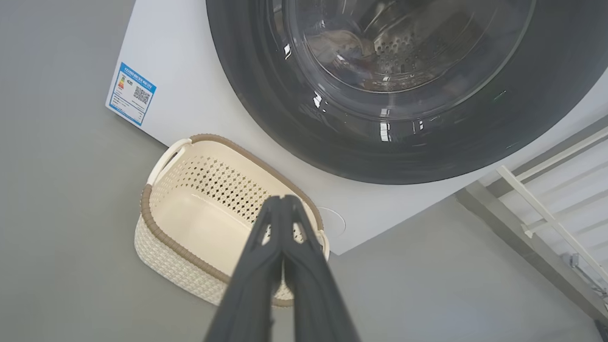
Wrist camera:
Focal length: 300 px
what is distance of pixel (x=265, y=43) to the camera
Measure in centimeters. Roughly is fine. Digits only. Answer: 39
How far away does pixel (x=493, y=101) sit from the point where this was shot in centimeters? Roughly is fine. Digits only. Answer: 38
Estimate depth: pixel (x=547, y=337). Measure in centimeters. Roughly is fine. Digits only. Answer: 123
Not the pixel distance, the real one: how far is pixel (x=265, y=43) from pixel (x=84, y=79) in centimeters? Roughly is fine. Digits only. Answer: 42
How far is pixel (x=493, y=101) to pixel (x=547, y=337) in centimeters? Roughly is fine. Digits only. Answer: 135
